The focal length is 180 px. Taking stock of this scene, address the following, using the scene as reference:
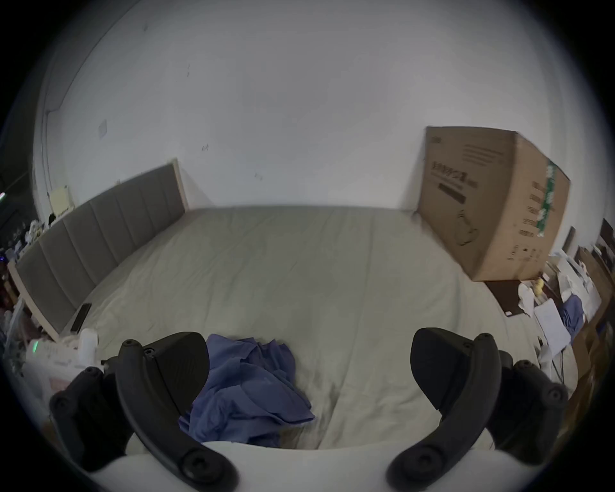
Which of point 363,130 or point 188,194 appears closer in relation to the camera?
point 363,130

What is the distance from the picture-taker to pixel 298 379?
26.8cm

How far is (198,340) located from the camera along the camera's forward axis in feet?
0.244

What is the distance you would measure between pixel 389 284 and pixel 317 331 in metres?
0.239

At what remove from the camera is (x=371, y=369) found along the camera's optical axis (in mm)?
276

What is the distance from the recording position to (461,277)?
45.6cm

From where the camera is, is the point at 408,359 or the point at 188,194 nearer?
the point at 408,359

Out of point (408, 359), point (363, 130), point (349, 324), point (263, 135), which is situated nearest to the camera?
point (408, 359)

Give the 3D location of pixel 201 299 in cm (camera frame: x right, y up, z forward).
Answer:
(-28.8, -14.3, 43.0)

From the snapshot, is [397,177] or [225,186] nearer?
[397,177]

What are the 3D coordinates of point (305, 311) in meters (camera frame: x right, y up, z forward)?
(-0.004, -0.150, 0.402)

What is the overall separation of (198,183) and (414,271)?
4.131 feet

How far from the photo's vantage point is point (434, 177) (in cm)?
71.1

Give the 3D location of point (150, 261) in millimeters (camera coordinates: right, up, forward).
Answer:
(-660, -62, 581)

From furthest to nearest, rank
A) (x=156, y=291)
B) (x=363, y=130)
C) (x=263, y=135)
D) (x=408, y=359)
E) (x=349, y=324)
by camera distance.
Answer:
(x=263, y=135) → (x=363, y=130) → (x=156, y=291) → (x=349, y=324) → (x=408, y=359)

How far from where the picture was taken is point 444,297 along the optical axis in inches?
15.68

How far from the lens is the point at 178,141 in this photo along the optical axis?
0.856m

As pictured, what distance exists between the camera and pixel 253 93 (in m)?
0.707

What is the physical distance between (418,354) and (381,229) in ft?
2.381

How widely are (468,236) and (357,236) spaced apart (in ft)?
1.400

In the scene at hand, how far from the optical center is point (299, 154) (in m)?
0.879

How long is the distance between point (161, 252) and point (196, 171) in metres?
0.616

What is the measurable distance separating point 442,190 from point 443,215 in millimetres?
117
